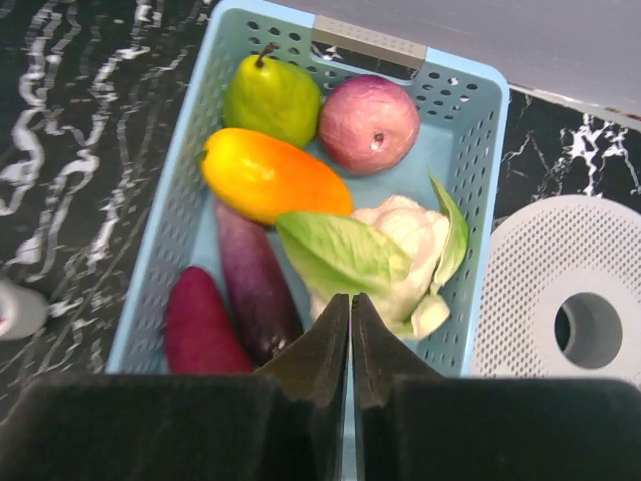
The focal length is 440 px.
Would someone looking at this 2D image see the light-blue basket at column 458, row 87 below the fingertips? no
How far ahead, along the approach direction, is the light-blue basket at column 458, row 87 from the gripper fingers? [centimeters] 21.2
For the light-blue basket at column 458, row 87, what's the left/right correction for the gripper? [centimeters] 8.1 right
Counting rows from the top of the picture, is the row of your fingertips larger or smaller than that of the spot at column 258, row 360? smaller
